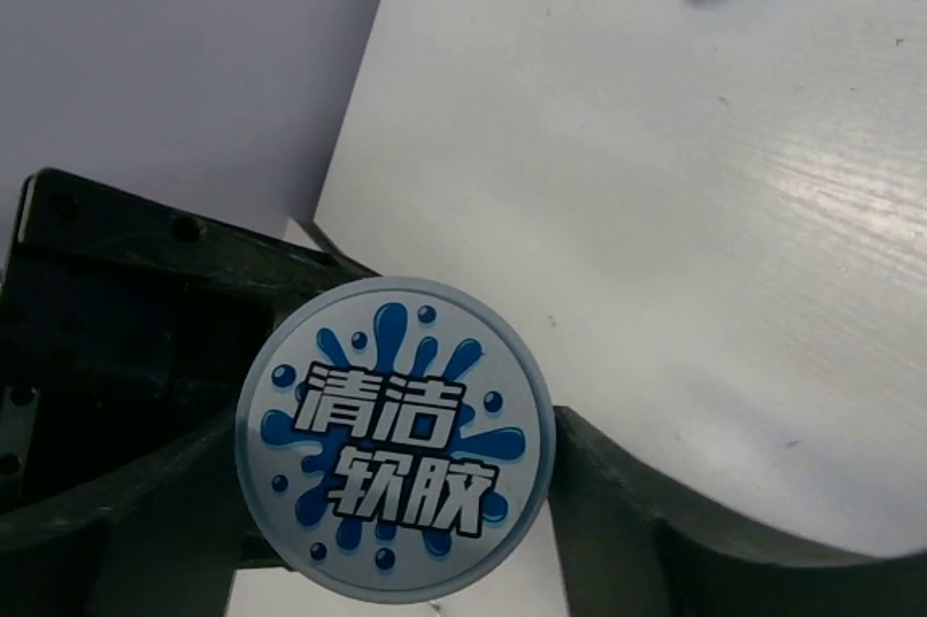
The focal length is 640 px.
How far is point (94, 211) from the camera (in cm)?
17.6
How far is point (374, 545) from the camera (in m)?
0.122
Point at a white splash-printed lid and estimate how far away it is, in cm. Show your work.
Location: (395, 414)
Endpoints: (394, 279), (394, 601)
Size in the image = 601 − 279 = 322 px
Physical size ≈ 6.3 cm
Distance from the camera = focal length × physical size / size in the image = 640 × 6.3 / 322 = 12.5 cm
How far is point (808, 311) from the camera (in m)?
0.284
